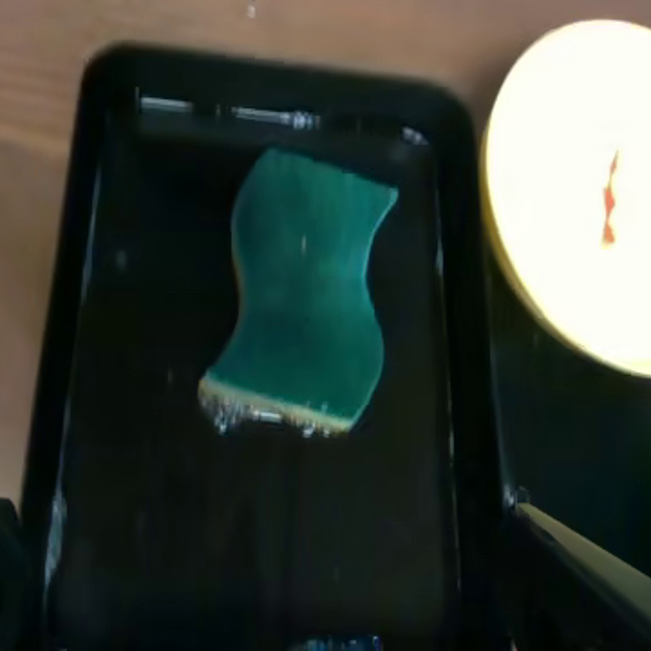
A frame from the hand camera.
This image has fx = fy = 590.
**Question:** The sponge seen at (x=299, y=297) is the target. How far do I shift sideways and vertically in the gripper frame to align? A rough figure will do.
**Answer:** The alignment correction needed for the sponge seen at (x=299, y=297) in gripper coordinates is 2 centimeters right and 3 centimeters down.

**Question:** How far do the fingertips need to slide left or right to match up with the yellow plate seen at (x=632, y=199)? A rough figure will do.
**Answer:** Just about 20 centimeters right.

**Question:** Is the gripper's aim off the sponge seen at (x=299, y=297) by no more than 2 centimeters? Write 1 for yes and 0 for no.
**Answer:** 0

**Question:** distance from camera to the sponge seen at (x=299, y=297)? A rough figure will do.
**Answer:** I'd say 26 centimeters.

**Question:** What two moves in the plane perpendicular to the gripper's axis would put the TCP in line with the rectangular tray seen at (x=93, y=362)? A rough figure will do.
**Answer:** Move the gripper 7 centimeters left and 6 centimeters down.

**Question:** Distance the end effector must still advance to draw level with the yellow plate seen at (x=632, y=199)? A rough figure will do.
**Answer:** I'd say 24 centimeters.

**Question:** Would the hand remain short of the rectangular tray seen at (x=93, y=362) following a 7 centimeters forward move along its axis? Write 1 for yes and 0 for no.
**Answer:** 1

